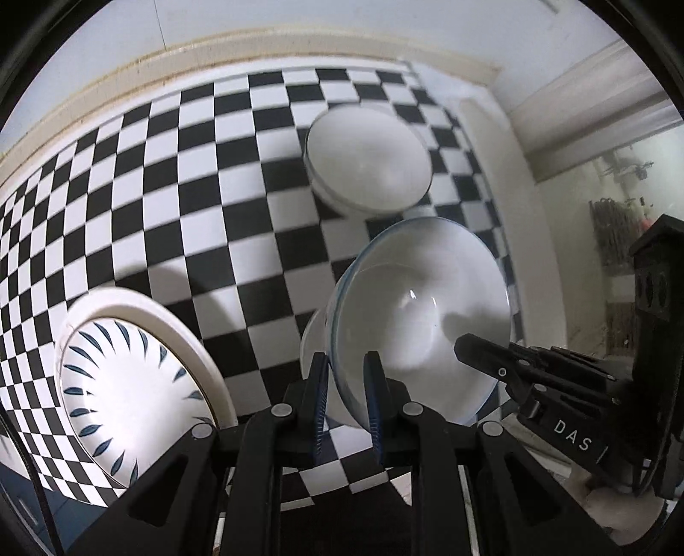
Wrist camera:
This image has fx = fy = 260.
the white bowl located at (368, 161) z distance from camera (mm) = 231
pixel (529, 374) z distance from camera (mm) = 94
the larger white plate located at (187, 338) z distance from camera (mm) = 159
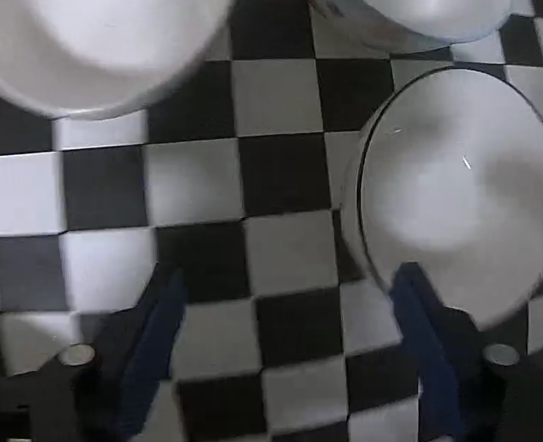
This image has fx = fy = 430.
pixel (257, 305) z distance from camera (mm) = 204
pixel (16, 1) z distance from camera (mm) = 144
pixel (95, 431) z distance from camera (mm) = 65
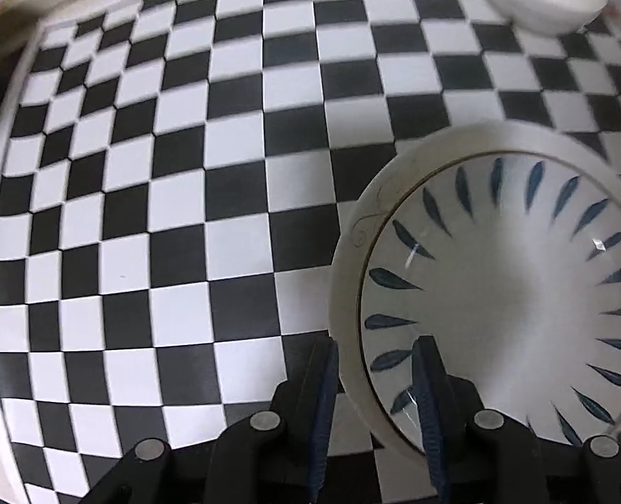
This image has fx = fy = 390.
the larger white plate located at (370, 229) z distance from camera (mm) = 182
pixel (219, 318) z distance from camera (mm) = 229
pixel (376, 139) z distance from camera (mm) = 243
